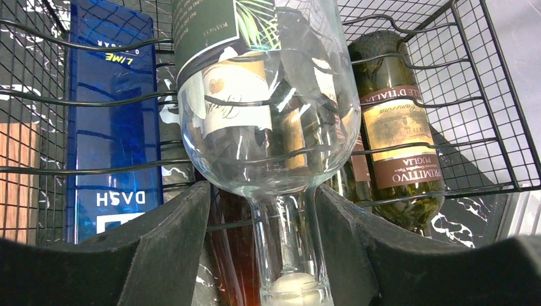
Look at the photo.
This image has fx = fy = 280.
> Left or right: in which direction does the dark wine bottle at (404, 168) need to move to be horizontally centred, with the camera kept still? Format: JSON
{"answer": "left"}
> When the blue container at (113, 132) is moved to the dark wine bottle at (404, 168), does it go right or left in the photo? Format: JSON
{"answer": "right"}
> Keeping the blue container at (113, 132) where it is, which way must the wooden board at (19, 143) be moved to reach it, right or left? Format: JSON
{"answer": "right"}
